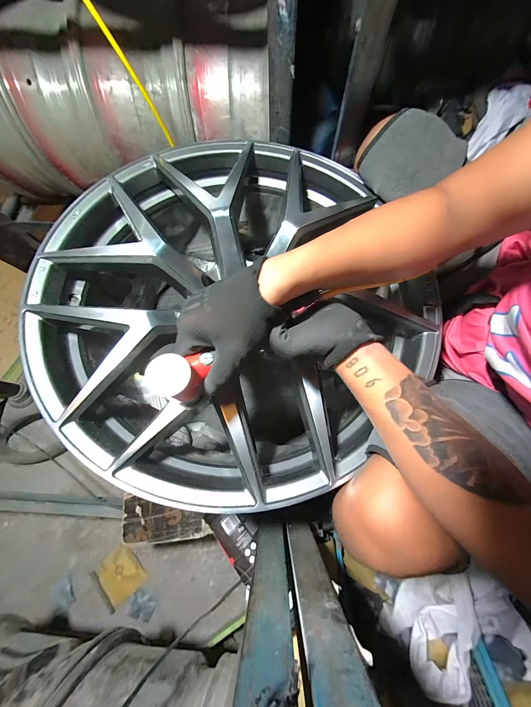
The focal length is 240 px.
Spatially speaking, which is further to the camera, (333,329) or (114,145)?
(114,145)

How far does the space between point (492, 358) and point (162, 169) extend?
2.055 ft

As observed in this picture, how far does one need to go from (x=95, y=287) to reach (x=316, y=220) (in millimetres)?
437

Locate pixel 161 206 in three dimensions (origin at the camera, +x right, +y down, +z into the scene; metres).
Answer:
(-0.217, -0.309, 0.498)

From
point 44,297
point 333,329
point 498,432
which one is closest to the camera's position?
point 333,329

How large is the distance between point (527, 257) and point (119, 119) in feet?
2.986

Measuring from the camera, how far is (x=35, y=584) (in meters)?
0.639

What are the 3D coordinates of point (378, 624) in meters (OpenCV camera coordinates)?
(0.217, 0.522, 0.459)

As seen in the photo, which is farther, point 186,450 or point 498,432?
point 186,450

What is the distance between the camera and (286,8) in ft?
1.212

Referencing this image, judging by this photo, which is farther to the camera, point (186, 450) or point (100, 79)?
point (100, 79)

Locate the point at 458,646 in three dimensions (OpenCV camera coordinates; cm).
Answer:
(32.9, 50.1, 40.6)

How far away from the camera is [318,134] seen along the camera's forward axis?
72.9cm

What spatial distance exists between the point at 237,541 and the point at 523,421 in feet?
1.594

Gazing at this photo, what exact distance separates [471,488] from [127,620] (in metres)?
0.883

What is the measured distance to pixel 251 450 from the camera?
302 millimetres

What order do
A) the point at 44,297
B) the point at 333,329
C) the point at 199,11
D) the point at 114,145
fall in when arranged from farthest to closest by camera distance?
the point at 114,145 > the point at 199,11 > the point at 44,297 > the point at 333,329

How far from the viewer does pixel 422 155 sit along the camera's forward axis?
367mm

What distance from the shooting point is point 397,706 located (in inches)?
15.91

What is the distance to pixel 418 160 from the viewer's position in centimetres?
37.1

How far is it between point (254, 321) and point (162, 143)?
66.1 cm

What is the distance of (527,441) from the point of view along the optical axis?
29.2 centimetres

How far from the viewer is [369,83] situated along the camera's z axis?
1.551 feet
